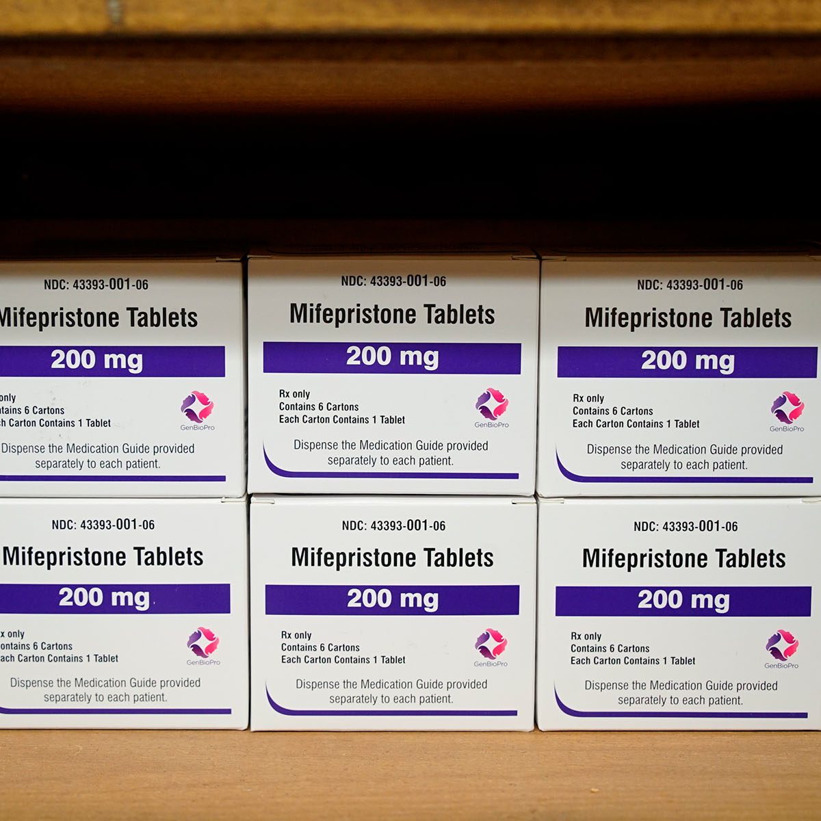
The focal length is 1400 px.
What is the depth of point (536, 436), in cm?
48.3
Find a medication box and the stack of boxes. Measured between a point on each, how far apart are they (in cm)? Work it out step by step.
Medication box: pixel (685, 375), depth ≈ 48.1 cm
Stack of boxes: pixel (704, 479), depth ≈ 48.4 cm
Offset in the image plane ≈ 3.6 cm
Depth offset = 48.4 - 48.1 = 0.3 cm
Distance = √(offset in the image plane² + depth offset²) = √(3.6² + 0.3²) = 3.6 cm
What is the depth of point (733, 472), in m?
0.484
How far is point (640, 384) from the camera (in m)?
0.481
